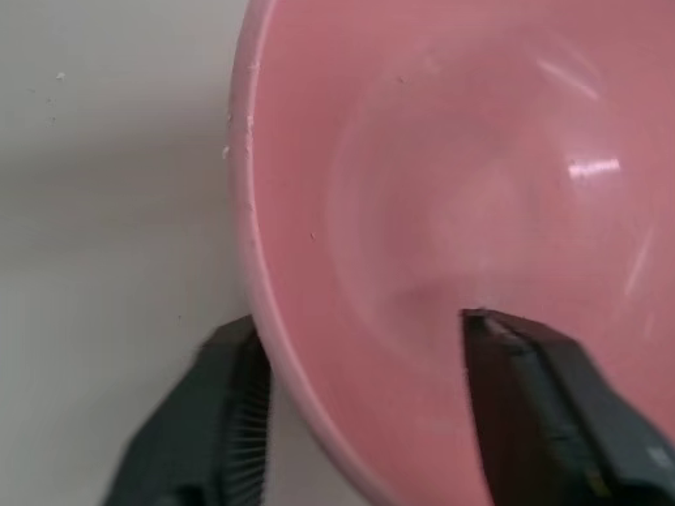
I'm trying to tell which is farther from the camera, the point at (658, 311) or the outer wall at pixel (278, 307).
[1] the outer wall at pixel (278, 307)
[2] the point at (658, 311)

2

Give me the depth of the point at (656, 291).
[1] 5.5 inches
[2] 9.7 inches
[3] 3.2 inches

1

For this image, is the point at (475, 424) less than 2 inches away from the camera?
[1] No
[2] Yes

1

